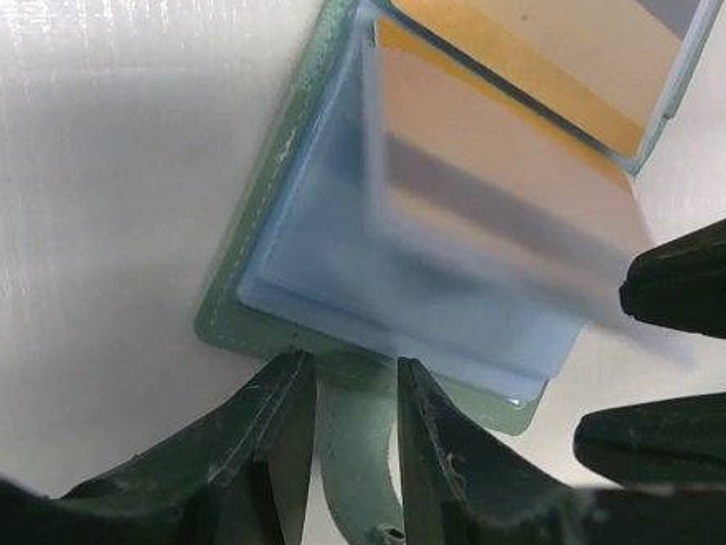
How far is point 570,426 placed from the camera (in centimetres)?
20.5

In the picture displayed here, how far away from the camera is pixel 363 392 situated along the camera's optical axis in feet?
0.536

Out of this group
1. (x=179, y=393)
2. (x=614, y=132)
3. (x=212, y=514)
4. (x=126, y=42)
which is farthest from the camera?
(x=614, y=132)

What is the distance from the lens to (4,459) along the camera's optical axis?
0.429ft

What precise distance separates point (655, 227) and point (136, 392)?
157 millimetres

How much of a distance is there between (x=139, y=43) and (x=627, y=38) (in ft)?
0.422

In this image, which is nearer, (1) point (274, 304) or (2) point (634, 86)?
(1) point (274, 304)

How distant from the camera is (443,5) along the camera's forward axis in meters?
0.150

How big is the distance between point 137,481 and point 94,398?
0.227 ft

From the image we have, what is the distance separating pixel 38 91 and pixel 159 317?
0.163 ft

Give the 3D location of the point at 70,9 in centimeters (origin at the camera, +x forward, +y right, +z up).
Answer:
(11.8, -5.4, 4.8)

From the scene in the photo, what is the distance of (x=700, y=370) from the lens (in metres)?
0.230

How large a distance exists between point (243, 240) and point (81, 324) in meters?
0.037

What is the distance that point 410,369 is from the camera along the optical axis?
5.06 inches

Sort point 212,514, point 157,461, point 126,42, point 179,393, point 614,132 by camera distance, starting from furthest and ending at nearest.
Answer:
1. point 614,132
2. point 179,393
3. point 126,42
4. point 157,461
5. point 212,514

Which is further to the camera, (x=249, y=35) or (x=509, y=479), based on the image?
(x=249, y=35)

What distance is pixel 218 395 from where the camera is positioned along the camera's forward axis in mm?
149

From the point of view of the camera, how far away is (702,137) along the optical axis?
0.200 metres

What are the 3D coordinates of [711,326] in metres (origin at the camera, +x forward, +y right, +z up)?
(0.121, 0.066, -0.010)

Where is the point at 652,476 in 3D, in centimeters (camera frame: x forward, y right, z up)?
(10.0, 4.6, -3.2)

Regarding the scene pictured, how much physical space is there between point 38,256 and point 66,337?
1.7 cm

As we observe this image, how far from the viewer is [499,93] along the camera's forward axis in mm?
162

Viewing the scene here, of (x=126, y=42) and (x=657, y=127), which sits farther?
(x=657, y=127)
